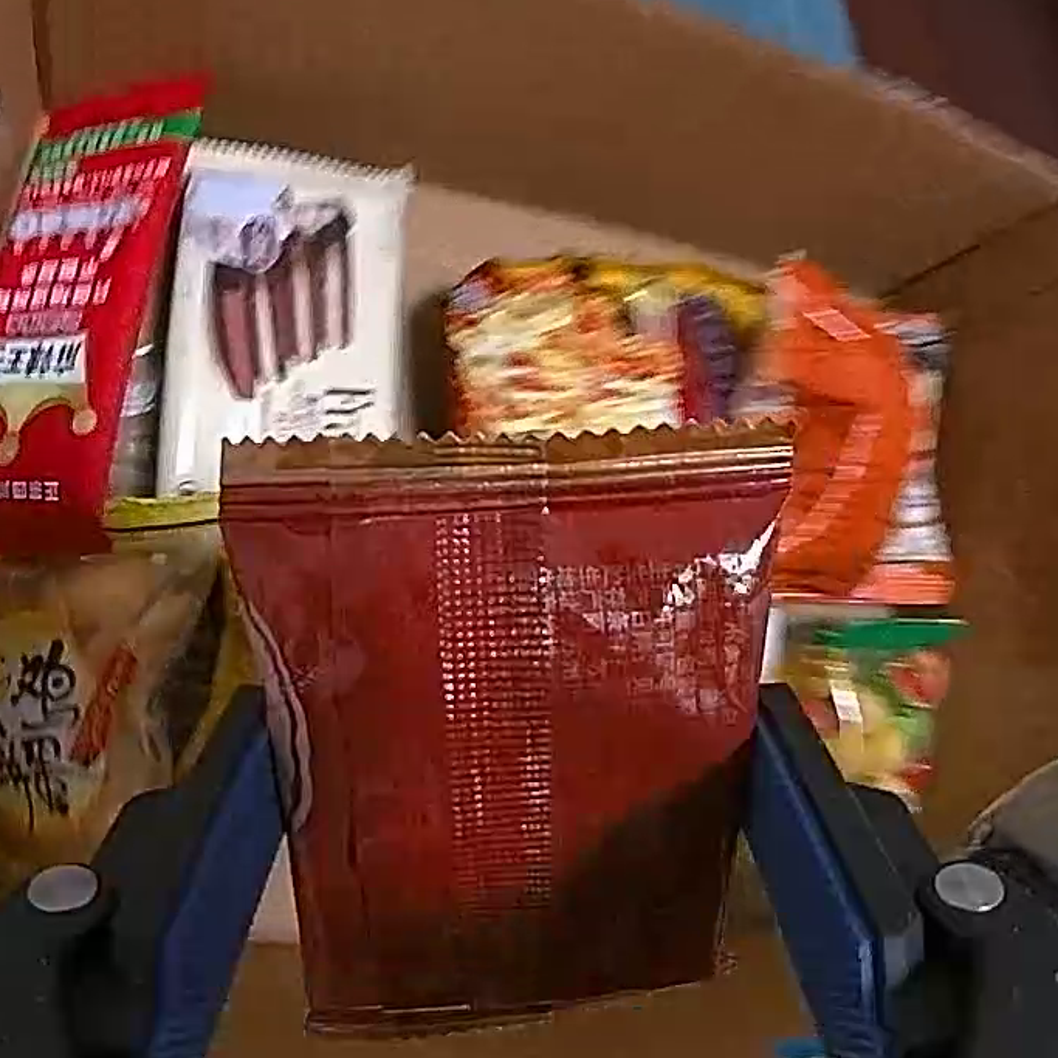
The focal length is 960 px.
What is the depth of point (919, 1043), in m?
0.061
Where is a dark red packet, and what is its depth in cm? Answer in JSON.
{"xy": [505, 642], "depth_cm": 10.3}
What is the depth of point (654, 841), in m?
0.109
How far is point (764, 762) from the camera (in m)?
0.104
